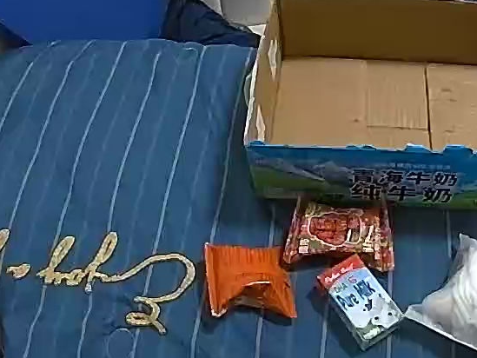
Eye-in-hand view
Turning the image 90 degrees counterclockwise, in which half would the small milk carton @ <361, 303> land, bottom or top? Top
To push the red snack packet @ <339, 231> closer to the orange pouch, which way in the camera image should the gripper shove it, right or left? Left
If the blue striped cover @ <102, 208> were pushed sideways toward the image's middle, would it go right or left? Right
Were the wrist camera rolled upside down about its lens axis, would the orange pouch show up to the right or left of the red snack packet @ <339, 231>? Right
